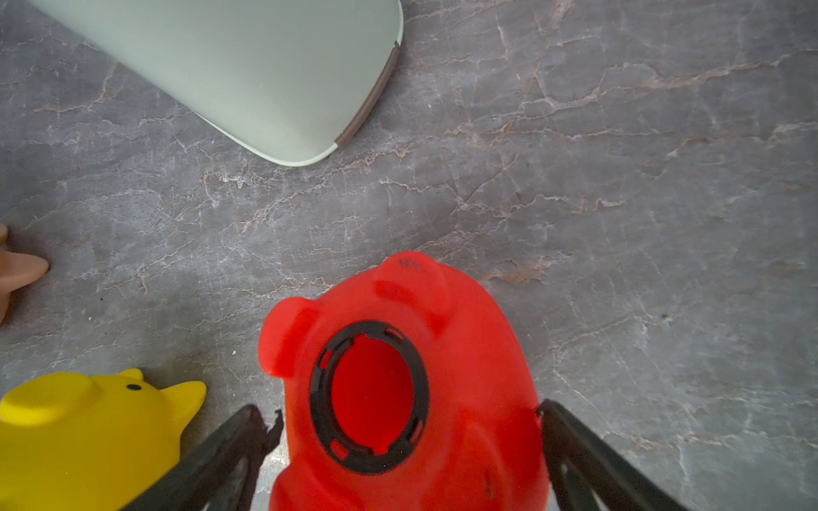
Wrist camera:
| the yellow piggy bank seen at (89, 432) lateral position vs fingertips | 16 cm to the left |
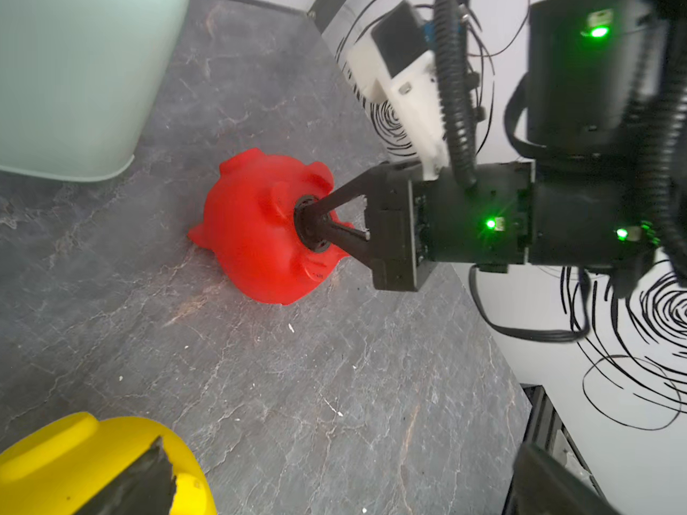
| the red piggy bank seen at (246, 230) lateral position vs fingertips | 7 cm to the left |
